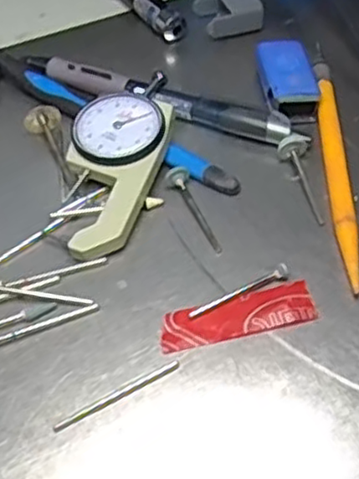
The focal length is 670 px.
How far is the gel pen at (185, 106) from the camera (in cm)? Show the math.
Edge pixels: (42, 70), (307, 136)
Real span across the line of sight ≈ 12.1 cm
Span in the image = sqrt((307 - 42)^2 + (136 - 70)^2) = 273 px
Distance from the camera = focal length * real span / span in the image = 670 * 12.1 / 273 = 29.7 cm
